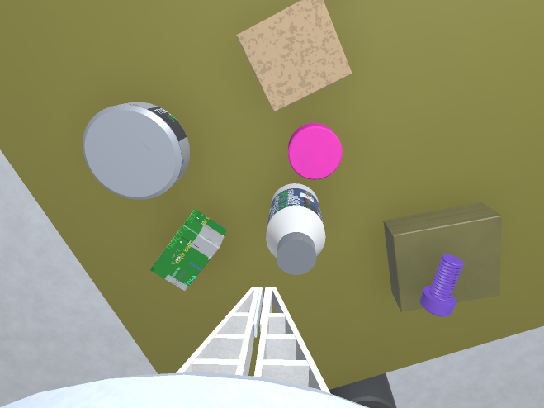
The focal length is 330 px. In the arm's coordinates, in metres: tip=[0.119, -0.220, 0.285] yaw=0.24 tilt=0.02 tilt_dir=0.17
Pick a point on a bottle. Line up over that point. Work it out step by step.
Bottle: pixel (295, 229)
Spot straight below the gripper: (281, 146)
Offset right in the image ≈ 0.012 m
Offset up in the image ≈ -0.047 m
Image right, in the arm's axes = (cos(yaw), sin(yaw)) = (cos(0.24), sin(0.24)) = (0.971, 0.238)
Image up, in the arm's axes = (-sin(yaw), cos(yaw)) = (-0.238, 0.971)
Move = offset right × image right + offset up × image up = 0.012 × (0.971, 0.238) + (-0.047) × (-0.238, 0.971) = (0.023, -0.043) m
New position = tip + move = (0.119, -0.220) + (0.023, -0.043) = (0.142, -0.263) m
Length of the move = √(0.023² + (-0.043)²) = 0.049 m
Lined up before moving (within 0.02 m)? 0.049 ≥ 0.02, so no
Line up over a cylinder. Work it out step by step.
Cylinder: pixel (314, 151)
Spot straight below the gripper: (281, 146)
Offset right in the image ≈ 0.030 m
Offset up in the image ≈ 0.001 m
Image right, in the arm's axes = (cos(yaw), sin(yaw)) = (cos(0.24), sin(0.24)) = (0.971, 0.238)
Image up, in the arm's axes = (-sin(yaw), cos(yaw)) = (-0.238, 0.971)
Move = offset right × image right + offset up × image up = 0.030 × (0.971, 0.238) + 0.001 × (-0.238, 0.971) = (0.029, 0.008) m
New position = tip + move = (0.119, -0.220) + (0.029, 0.008) = (0.148, -0.212) m
Length of the move = √(0.029² + 0.008²) = 0.030 m
Lined up before moving (within 0.02 m)? 0.030 ≥ 0.02, so no
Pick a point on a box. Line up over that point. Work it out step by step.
Box: pixel (295, 52)
Spot straight below the gripper: (281, 146)
Offset right in the image ≈ 0.011 m
Offset up in the image ≈ 0.082 m
Image right, in the arm's axes = (cos(yaw), sin(yaw)) = (cos(0.24), sin(0.24)) = (0.971, 0.238)
Image up, in the arm's axes = (-sin(yaw), cos(yaw)) = (-0.238, 0.971)
Move = offset right × image right + offset up × image up = 0.011 × (0.971, 0.238) + 0.082 × (-0.238, 0.971) = (-0.009, 0.082) m
New position = tip + move = (0.119, -0.220) + (-0.009, 0.082) = (0.110, -0.138) m
Length of the move = √((-0.009)² + 0.082²) = 0.082 m
Lined up before moving (within 0.02 m)? 0.082 ≥ 0.02, so no
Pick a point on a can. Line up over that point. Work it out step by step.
Can: pixel (136, 149)
Spot straight below the gripper: (281, 146)
Offset right in the image ≈ -0.125 m
Offset up in the image ≈ 0.003 m
Image right, in the arm's axes = (cos(yaw), sin(yaw)) = (cos(0.24), sin(0.24)) = (0.971, 0.238)
Image up, in the arm's axes = (-sin(yaw), cos(yaw)) = (-0.238, 0.971)
Move = offset right × image right + offset up × image up = -0.125 × (0.971, 0.238) + 0.003 × (-0.238, 0.971) = (-0.122, -0.027) m
New position = tip + move = (0.119, -0.220) + (-0.122, -0.027) = (-0.003, -0.247) m
Length of the move = √((-0.122)² + (-0.027)²) = 0.125 m
Lined up before moving (within 0.02 m)? 0.125 ≥ 0.02, so no
